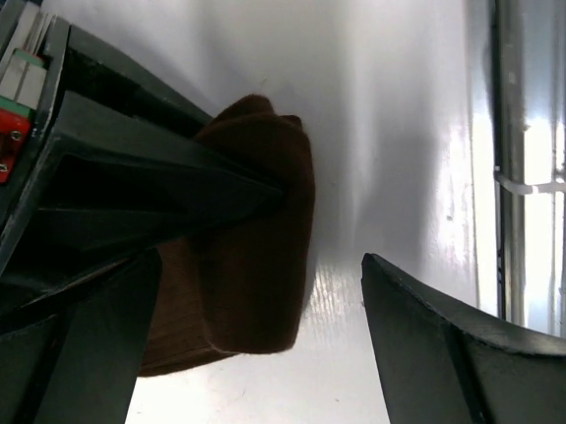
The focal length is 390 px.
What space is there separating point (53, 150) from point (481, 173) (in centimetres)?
14.1

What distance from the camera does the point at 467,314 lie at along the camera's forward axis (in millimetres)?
88

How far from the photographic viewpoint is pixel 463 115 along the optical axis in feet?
0.47

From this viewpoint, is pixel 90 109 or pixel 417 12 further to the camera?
pixel 417 12

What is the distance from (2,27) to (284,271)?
120mm

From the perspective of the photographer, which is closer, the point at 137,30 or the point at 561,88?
the point at 561,88

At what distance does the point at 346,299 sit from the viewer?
0.17 m

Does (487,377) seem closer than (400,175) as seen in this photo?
Yes

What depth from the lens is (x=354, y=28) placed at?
0.14 m

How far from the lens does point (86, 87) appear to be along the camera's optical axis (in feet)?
0.39

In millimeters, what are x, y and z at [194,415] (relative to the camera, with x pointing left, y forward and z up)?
(49, 212, -114)

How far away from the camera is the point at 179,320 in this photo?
0.19 meters

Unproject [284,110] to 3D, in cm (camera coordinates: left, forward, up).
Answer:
(-0.1, 15.8, 4.1)

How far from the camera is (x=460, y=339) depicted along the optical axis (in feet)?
0.24

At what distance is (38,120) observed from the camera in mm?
87

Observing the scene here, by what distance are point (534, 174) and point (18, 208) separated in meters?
0.16

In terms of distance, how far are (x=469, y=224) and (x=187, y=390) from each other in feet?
0.54
